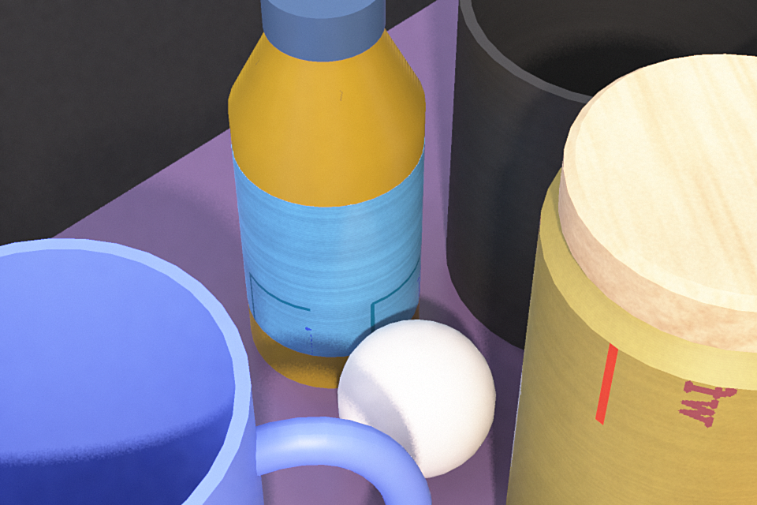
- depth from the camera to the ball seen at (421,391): 0.370 m
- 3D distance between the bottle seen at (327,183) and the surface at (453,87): 0.161 m
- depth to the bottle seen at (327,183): 0.357 m
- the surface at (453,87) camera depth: 0.508 m
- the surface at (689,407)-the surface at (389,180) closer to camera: the surface at (689,407)
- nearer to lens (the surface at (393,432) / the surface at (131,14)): the surface at (393,432)
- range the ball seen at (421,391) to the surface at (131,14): 0.548 m
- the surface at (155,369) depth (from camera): 0.327 m
